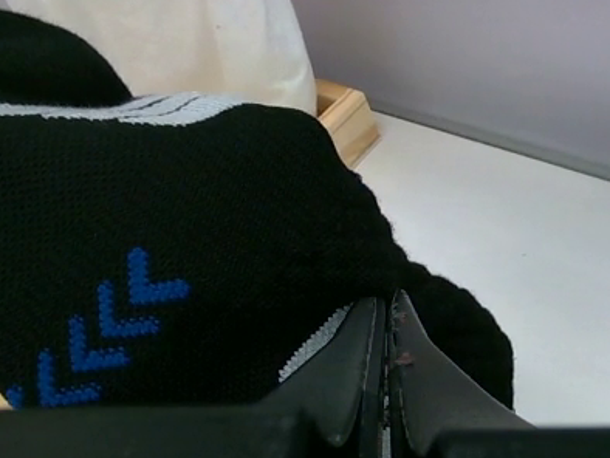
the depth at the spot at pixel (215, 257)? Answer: approximately 0.124 meters
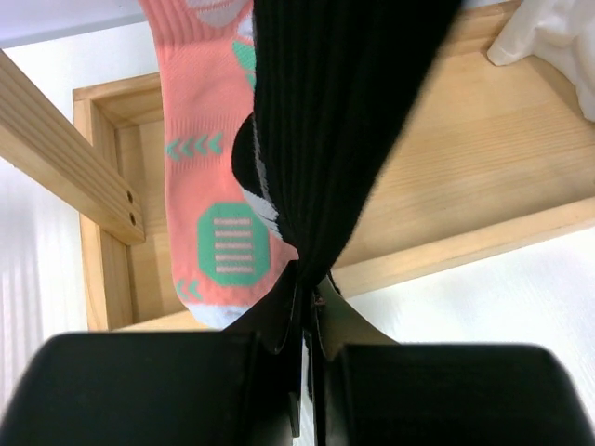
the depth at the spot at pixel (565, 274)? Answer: approximately 0.318 meters
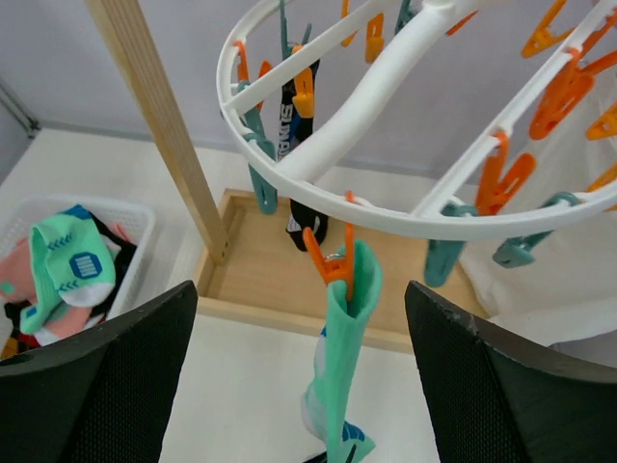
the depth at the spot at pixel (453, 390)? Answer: approximately 0.102 meters
